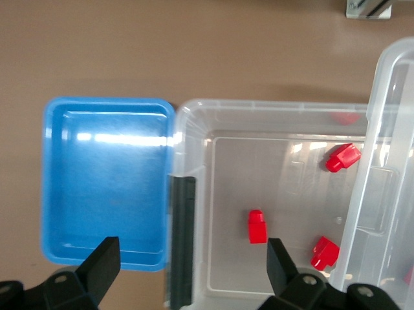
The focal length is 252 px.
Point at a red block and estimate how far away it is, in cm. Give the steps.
Pixel: (257, 227)
Endpoints: (257, 210), (257, 243)
Span in the image = 243 − 210 = 33 px
Actual span ≈ 6.0 cm
Depth = focal length × actual span ÷ span in the image = 252 × 6.0 ÷ 33 = 45.8 cm
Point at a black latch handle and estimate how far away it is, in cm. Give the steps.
Pixel: (182, 239)
Endpoints: (171, 243), (193, 243)
Span in the image = 193 − 171 = 22 px
Actual span ≈ 2.8 cm
Depth = focal length × actual span ÷ span in the image = 252 × 2.8 ÷ 22 = 32.1 cm
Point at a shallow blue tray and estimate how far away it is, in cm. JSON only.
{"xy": [106, 181], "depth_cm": 51.2}
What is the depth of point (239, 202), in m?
0.495
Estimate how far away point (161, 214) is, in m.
0.505
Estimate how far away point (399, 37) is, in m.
0.469
